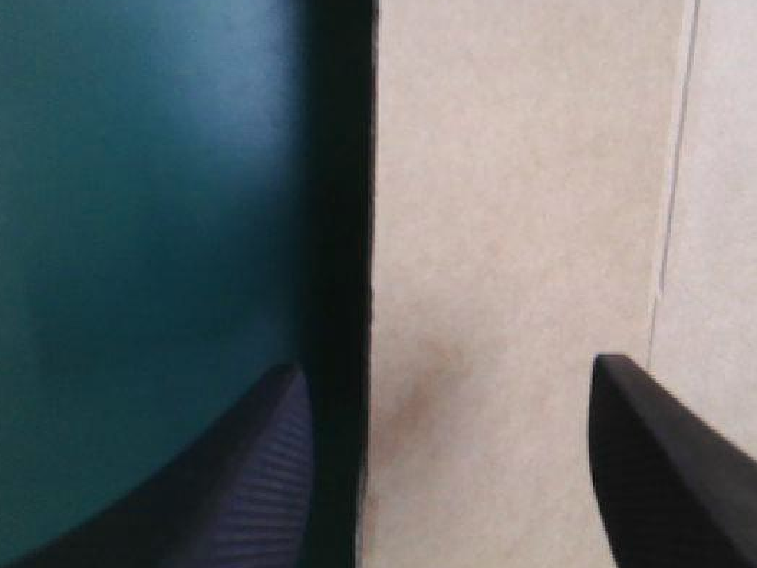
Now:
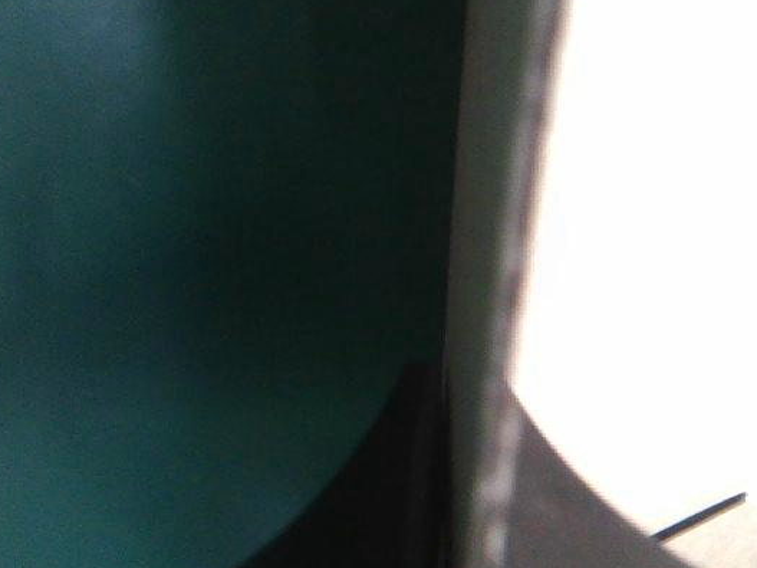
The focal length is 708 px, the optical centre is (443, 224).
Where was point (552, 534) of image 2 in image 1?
on the gripper
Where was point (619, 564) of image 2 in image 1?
on the gripper
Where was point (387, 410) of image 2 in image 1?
on the gripper
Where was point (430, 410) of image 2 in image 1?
on the gripper
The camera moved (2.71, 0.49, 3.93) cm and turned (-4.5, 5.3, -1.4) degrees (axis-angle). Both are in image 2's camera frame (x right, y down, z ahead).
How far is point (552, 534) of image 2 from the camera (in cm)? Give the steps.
Same point in image 1: it moves with the camera, so can't triangulate
Depth by eye: about 6.9 cm
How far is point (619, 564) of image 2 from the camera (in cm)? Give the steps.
Same point in image 1: it moves with the camera, so can't triangulate
Depth by eye: about 6.3 cm
